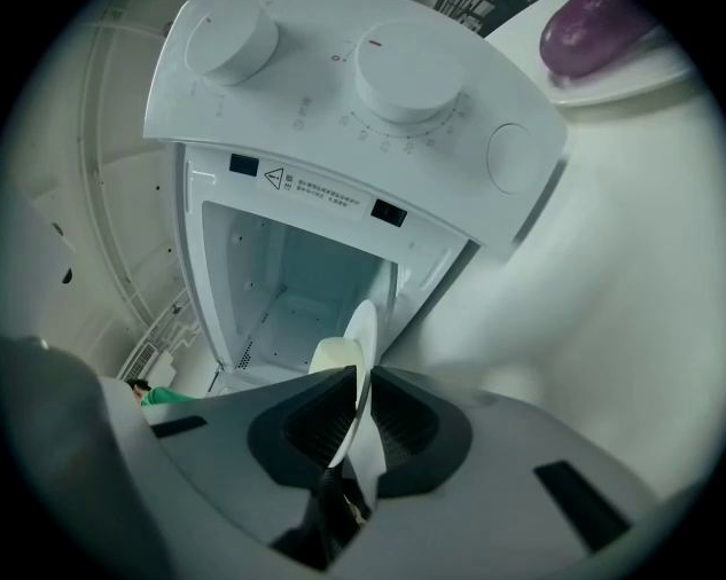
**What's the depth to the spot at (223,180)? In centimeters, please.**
8.7 centimeters

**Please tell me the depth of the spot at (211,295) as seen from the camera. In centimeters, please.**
14.6 centimeters

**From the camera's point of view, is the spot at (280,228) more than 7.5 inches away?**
yes

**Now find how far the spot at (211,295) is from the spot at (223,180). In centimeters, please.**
11.8 centimeters

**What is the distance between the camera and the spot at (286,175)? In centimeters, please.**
8.9 centimeters

